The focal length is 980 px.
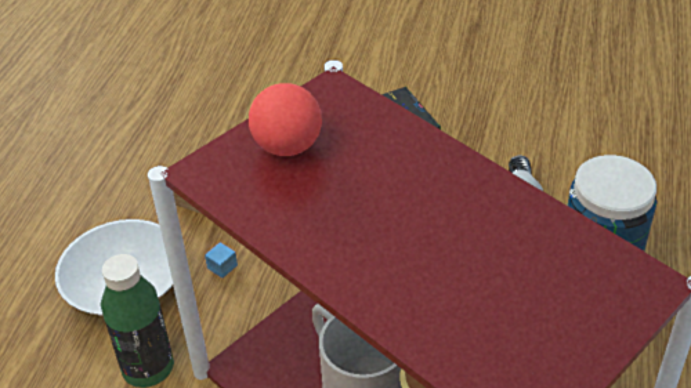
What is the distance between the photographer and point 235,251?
1.060 m

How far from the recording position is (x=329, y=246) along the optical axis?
70.8 cm

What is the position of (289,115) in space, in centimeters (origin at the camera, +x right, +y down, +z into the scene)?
(-4.2, -5.9, 73.7)

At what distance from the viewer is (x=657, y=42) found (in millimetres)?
1305

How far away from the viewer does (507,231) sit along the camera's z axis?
0.711 m

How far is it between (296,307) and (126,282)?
0.199 meters

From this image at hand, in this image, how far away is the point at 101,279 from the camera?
103.5cm

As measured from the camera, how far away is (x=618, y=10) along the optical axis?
53.59 inches

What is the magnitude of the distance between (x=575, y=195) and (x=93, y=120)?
1.991 feet

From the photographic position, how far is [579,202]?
3.091 ft

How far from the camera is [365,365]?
93.5 cm

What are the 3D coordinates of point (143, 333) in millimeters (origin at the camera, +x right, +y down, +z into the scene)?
(-178, 123, 890)

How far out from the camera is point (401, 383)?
0.783m

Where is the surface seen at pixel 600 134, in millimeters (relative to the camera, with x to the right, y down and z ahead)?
(311, -72, 1174)

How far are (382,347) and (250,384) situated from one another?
1.038 feet

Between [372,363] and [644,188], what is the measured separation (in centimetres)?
31.2
